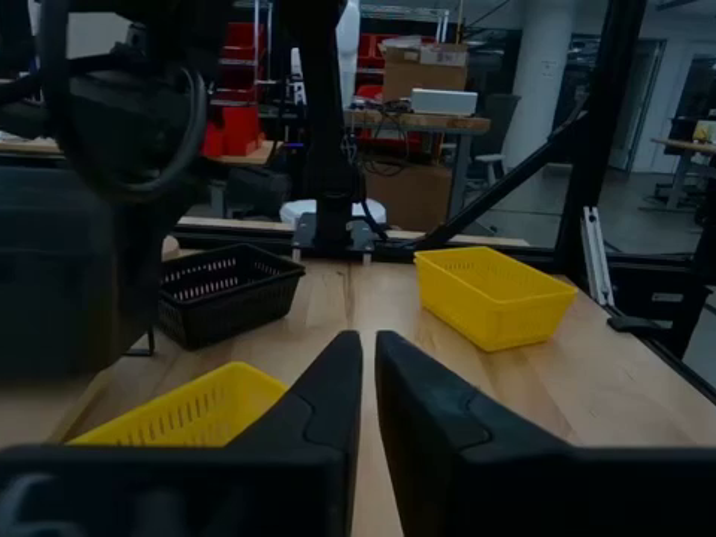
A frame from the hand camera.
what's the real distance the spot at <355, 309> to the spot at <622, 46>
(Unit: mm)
504 millimetres.
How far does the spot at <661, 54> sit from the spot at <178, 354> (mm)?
5608 millimetres.
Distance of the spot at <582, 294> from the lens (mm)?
704 millimetres.
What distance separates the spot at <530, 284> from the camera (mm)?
582 millimetres.
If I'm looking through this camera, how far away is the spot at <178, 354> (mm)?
465 millimetres.
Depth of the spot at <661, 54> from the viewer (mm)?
4693 millimetres.
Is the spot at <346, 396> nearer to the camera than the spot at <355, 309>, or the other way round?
The spot at <346, 396>.
